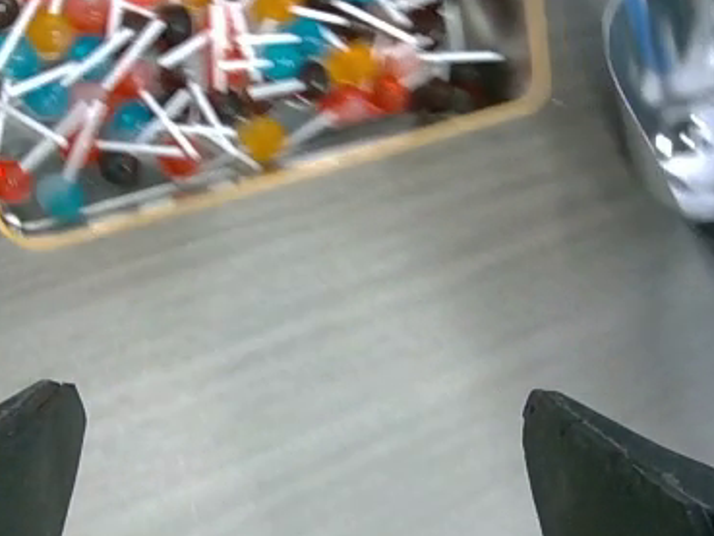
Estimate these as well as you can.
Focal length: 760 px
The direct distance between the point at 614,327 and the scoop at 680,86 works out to 0.116 meters.
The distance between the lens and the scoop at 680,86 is 0.339 meters.
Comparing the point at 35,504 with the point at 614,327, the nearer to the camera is the point at 35,504.
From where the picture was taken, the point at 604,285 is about 0.371 meters away.
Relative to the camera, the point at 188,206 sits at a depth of 0.279 meters.
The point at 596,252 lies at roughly 0.366 meters from the camera.
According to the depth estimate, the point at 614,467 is 0.104 meters from the camera.
